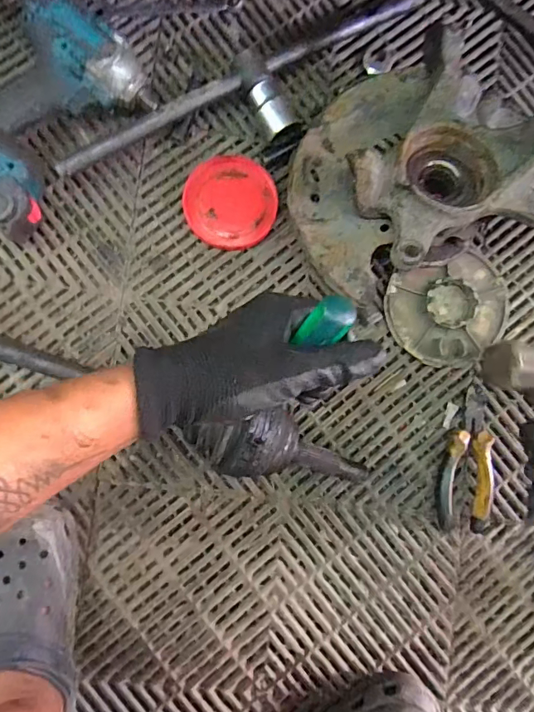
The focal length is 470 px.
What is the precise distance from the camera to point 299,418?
51.7 centimetres

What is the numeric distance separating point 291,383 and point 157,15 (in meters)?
0.493

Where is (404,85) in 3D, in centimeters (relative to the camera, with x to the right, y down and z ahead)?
(13.7, -27.1, 46.5)

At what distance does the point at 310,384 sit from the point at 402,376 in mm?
289

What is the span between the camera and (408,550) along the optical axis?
511 millimetres

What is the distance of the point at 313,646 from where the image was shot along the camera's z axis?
1.629ft

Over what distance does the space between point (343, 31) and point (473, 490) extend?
523 millimetres

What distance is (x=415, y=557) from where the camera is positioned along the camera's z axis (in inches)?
20.11

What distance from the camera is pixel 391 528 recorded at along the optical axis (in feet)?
1.687

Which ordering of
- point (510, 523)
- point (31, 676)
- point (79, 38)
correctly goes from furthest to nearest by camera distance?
point (510, 523)
point (79, 38)
point (31, 676)

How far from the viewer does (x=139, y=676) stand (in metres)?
0.479

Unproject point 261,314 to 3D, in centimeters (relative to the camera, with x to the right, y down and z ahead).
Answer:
(-0.3, -2.6, 29.3)

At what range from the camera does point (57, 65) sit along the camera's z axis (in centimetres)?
46.1

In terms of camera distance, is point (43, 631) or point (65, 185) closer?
point (43, 631)

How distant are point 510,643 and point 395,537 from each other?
17.2 centimetres

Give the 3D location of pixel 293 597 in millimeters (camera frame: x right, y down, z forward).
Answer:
(29, 259, 501)

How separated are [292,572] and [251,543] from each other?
54mm

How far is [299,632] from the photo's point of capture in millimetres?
497

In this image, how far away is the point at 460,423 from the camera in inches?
20.46

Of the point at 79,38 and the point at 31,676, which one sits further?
the point at 79,38

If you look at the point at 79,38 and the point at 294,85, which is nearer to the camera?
the point at 79,38

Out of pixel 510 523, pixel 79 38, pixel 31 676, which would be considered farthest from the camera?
pixel 510 523

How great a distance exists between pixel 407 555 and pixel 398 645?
9.4 centimetres
